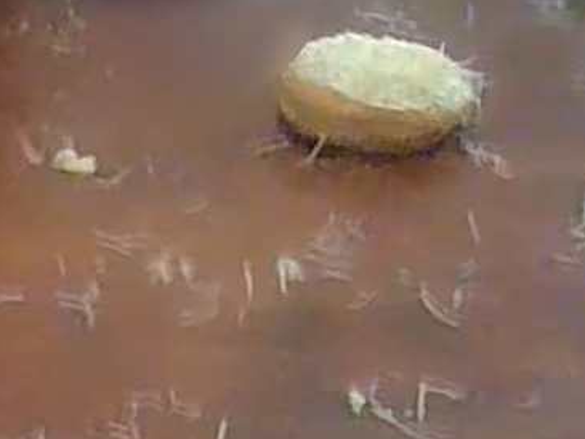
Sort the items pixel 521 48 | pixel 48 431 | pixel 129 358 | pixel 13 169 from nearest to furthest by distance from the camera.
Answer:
pixel 48 431, pixel 129 358, pixel 13 169, pixel 521 48

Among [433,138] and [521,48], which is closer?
[433,138]

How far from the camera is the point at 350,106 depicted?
21.19 inches

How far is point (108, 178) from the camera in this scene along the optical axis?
0.516 metres

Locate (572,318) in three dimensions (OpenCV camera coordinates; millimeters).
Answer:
(109, 38, 430)

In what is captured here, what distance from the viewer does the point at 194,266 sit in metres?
0.454

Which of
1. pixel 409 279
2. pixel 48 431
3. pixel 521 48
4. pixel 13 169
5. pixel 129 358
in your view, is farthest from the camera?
pixel 521 48

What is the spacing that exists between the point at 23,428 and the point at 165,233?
0.130 meters

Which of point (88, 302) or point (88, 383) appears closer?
point (88, 383)

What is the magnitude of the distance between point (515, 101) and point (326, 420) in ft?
0.982

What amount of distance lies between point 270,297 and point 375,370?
6.0 centimetres

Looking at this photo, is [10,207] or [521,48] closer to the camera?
[10,207]

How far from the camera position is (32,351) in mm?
404

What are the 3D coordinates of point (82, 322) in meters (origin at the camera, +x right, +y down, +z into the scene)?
(-0.078, 0.038, 0.420)

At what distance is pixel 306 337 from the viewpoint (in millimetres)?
417

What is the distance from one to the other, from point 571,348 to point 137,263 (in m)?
0.174

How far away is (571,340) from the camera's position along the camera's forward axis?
0.418m

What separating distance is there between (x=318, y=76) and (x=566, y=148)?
0.134m

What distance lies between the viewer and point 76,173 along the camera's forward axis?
0.519 meters

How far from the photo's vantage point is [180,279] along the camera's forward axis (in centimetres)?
44.5

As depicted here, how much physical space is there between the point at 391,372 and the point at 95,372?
0.104 meters

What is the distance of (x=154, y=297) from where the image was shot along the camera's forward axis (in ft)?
1.428

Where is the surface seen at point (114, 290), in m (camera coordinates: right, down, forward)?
(-0.069, 0.028, 0.438)
